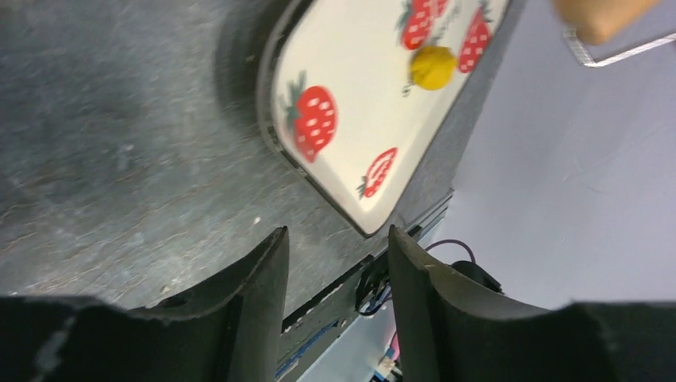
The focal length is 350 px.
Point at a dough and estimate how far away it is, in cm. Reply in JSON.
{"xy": [433, 67], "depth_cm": 28.3}
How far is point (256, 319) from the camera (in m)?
0.087
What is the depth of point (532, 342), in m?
0.043
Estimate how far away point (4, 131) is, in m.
0.096
